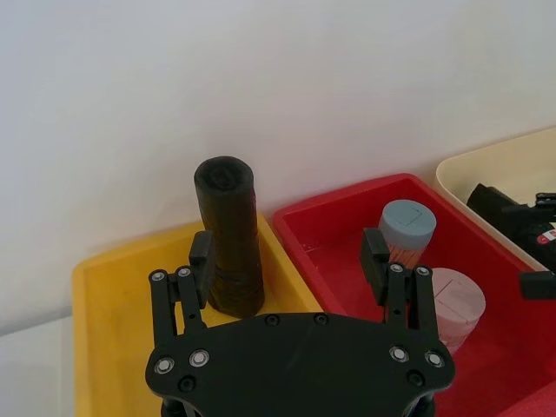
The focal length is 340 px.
Input: From where this photo was taken, how far away is the spot at (156, 79)?
Output: 25.2 cm
Input: Looking at this photo, what's the depth of the yellow bin seen at (114, 303)?
Output: 33.8 cm
Input: Of the spot at (99, 41) and the spot at (215, 360), which one is farther from the camera?
Output: the spot at (99, 41)
Input: Given the spot at (111, 301) and the garbage bag seen at (228, 234), return the one farther from the camera.
Output: the spot at (111, 301)
Input: depth from camera for the spot at (339, 17)
Output: 27.2 cm
